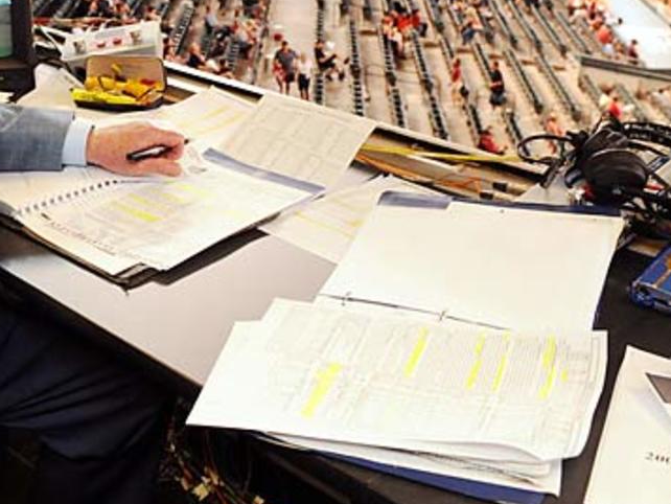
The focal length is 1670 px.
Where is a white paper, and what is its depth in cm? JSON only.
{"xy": [406, 383], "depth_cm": 137.4}
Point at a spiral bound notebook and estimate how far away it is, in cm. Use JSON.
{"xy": [132, 213], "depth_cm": 179.5}
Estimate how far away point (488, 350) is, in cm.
141.8
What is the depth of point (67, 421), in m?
1.817
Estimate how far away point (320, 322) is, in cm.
148.4
